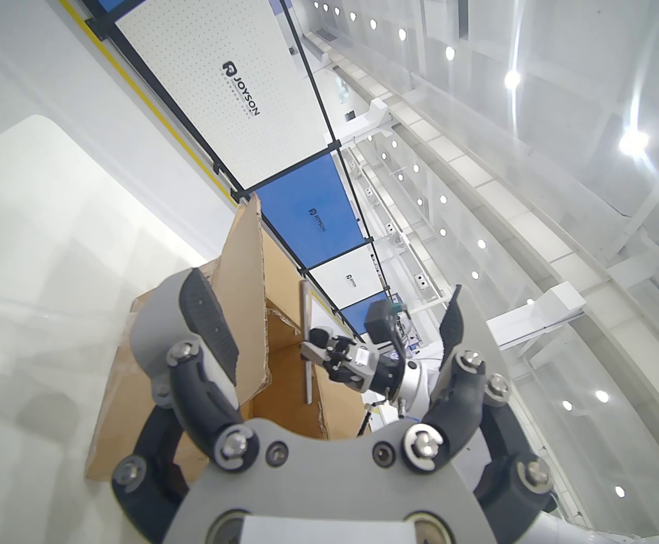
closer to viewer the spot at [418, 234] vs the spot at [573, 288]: spot at [573, 288]
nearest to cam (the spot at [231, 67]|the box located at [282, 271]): box located at [282, 271]
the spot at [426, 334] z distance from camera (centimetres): 863
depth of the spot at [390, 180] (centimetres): 1130
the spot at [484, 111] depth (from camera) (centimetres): 827
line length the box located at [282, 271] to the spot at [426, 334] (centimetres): 905
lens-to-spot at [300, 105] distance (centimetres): 207
